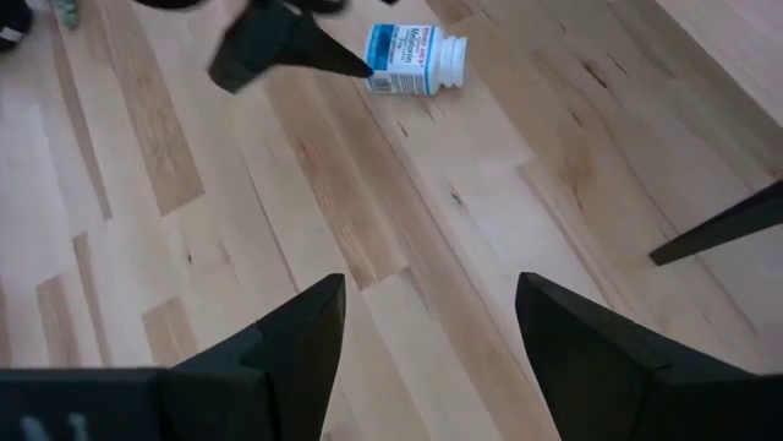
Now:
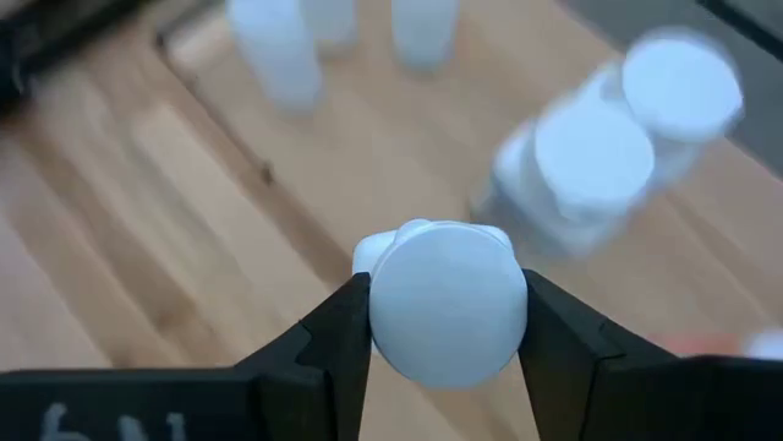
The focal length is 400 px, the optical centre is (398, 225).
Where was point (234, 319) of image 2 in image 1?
[350, 33]
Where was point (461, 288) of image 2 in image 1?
out of view
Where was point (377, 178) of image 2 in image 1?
out of view
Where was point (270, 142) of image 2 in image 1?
out of view
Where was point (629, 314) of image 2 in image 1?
out of view
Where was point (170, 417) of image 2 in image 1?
on the gripper
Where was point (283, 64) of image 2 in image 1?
out of view
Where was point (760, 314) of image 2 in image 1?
out of view
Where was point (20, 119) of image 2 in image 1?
out of view
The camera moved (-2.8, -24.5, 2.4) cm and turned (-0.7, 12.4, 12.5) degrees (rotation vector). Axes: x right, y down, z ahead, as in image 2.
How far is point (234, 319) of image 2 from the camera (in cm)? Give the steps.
In image 1: (350, 33)
Lens distortion: small
Corrected for the turn = (350, 33) rotated by (0.7, -12.4, -12.5) degrees = (213, 40)
Disparity in y = 40 − 319 = -279 px
Pixels from centre = 40 − 225 = -185 px
Depth = (focal length × move down − pixels from centre × move ahead) ÷ disparity = (400 × (-24.5) − (-185) × 2.4) ÷ (-279) = (-9800 − (-444)) ÷ (-279) = -9356 ÷ (-279) = 33.5 cm
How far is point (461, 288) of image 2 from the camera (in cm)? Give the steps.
In image 1: out of view, so can't triangulate
Depth by eye ≈ 9.0 cm
